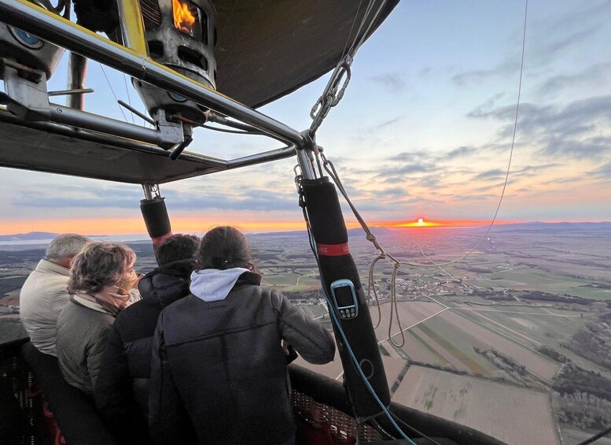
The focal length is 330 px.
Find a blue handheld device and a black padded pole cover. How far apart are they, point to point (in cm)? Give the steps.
Blue handheld device: at (344, 298), depth ≈ 124.5 cm
Black padded pole cover: at (345, 269), depth ≈ 125.4 cm
Offset across the image ≈ 10.7 cm
Depth offset = 125.4 − 124.5 = 0.9 cm
Total distance = √(offset across the image² + depth offset²) = √(10.7² + 0.9²) = 10.7 cm
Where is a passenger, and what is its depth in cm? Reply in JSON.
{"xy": [227, 353], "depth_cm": 112.0}
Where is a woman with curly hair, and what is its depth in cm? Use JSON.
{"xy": [93, 309], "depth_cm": 136.3}
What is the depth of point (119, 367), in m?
1.261
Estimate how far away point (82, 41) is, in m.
0.688
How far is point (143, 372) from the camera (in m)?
1.248
